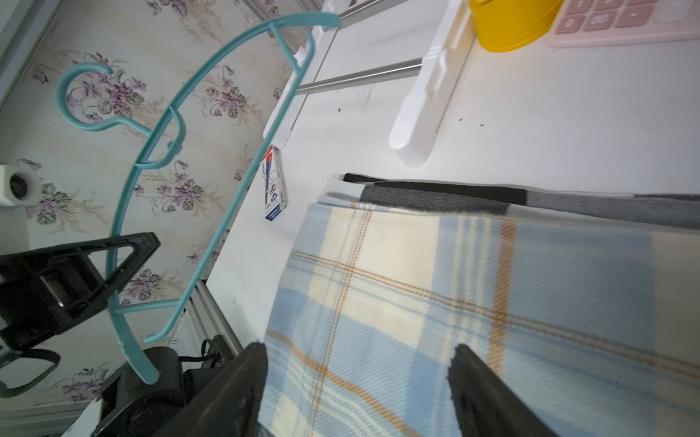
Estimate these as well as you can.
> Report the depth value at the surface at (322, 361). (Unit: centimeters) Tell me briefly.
In camera coordinates, the surface at (322, 361) has a depth of 25.4cm.
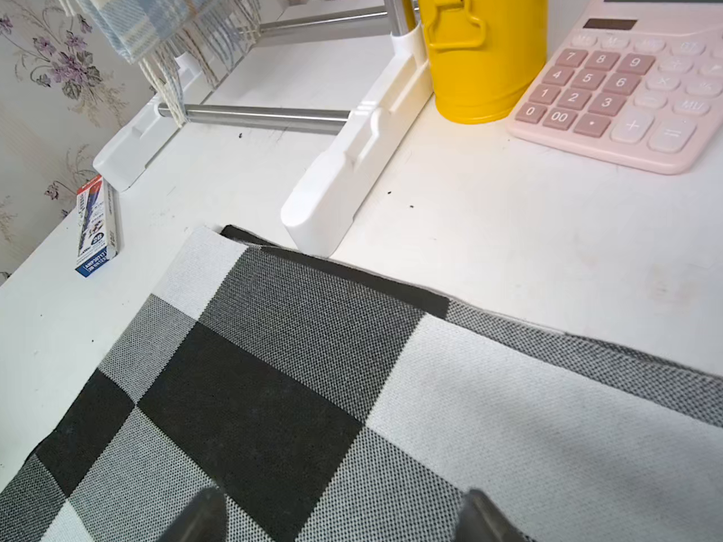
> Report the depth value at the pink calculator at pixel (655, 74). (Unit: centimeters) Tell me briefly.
In camera coordinates, the pink calculator at pixel (655, 74) has a depth of 26.9cm.
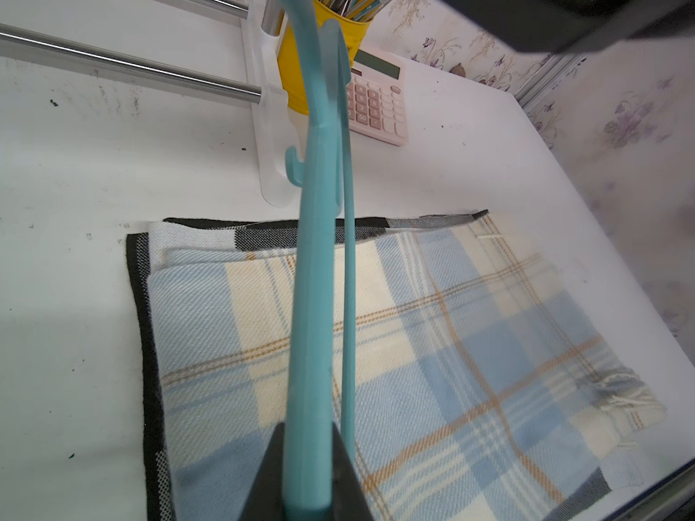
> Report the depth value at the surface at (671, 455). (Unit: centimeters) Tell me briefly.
In camera coordinates, the surface at (671, 455) has a depth of 44.6cm.
